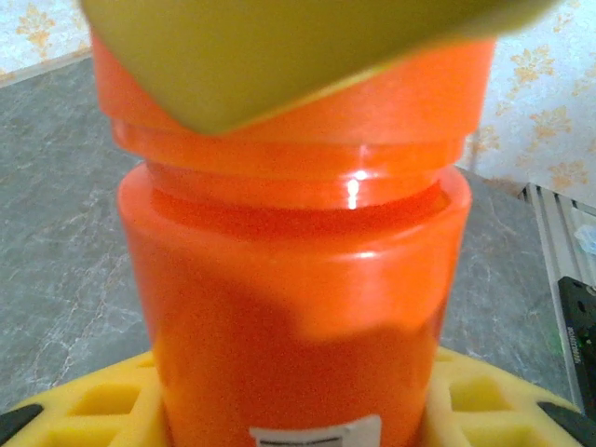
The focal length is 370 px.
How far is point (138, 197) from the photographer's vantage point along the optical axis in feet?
0.17

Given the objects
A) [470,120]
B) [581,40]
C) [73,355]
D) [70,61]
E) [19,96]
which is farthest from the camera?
[70,61]

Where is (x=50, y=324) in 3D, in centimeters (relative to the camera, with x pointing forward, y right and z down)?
(26.7, -17.8, 7.4)

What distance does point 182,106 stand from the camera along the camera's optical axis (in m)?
0.04

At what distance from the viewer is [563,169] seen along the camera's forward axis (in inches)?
22.49

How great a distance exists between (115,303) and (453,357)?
0.28m

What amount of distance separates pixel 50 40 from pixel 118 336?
48.7cm

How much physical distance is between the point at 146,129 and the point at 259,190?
16 mm

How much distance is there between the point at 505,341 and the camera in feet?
1.17

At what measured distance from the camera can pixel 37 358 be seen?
0.25 meters

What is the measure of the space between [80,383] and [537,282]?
491 mm

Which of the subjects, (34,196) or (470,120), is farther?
(34,196)

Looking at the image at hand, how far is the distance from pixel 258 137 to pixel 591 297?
52.2 centimetres

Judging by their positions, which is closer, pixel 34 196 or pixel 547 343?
pixel 34 196

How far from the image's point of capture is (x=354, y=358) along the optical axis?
0.05 meters

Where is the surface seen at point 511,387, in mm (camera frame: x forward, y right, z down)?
(64, 39, 29)

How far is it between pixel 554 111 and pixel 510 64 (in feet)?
0.32

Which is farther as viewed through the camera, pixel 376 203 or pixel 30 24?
pixel 30 24

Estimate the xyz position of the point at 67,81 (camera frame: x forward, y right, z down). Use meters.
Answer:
(0.490, -0.305, -0.193)

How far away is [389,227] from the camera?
46 mm

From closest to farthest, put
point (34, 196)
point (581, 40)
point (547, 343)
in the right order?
point (34, 196), point (547, 343), point (581, 40)

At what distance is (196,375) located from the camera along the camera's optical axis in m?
0.05

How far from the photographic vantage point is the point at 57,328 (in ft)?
0.87
